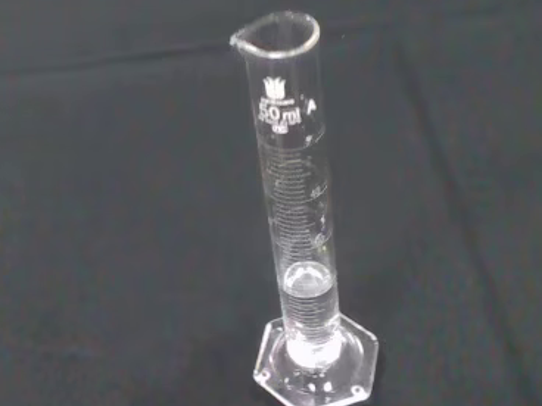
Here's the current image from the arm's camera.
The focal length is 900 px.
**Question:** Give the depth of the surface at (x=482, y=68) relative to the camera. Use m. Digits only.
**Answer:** 0.601

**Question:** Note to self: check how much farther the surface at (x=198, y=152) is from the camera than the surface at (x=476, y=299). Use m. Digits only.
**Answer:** 0.100

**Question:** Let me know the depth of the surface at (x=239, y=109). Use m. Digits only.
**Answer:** 0.594

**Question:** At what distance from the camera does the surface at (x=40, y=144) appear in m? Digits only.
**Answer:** 0.588

